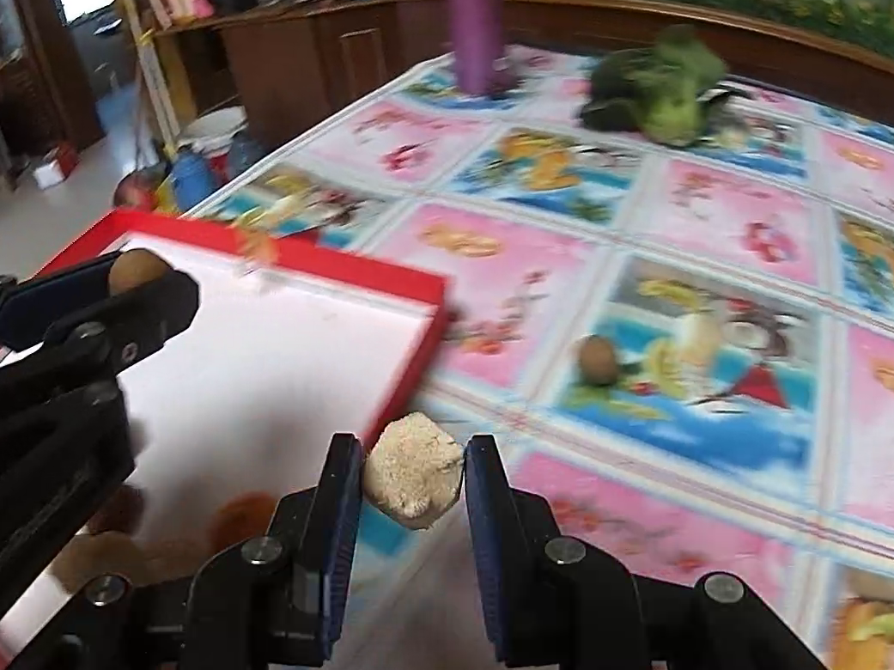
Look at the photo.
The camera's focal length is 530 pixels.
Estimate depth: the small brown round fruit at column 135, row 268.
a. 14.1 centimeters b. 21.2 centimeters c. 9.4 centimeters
a. 14.1 centimeters
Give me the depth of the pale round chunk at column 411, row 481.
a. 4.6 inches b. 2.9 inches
a. 4.6 inches
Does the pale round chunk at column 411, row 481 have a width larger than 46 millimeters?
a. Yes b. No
b. No
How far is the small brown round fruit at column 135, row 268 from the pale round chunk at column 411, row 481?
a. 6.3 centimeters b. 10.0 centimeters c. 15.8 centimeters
b. 10.0 centimeters
